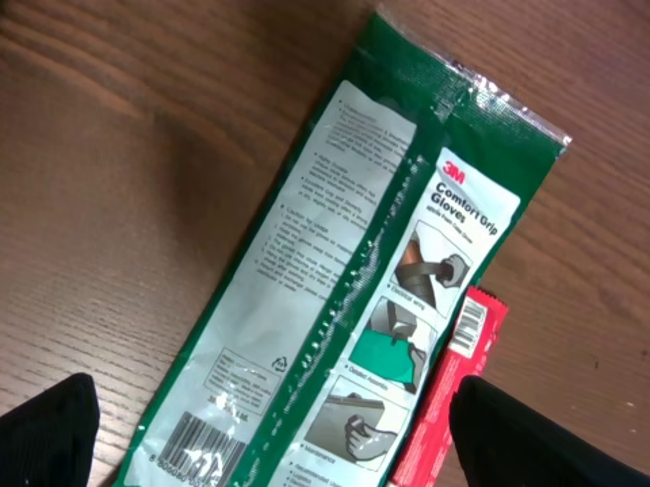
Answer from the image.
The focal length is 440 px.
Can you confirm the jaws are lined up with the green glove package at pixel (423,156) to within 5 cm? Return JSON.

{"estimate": false}

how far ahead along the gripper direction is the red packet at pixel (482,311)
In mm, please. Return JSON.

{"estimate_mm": 146}

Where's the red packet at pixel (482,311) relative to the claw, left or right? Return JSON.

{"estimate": "right"}

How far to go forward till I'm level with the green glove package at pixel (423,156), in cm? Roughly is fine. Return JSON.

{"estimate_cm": 17}

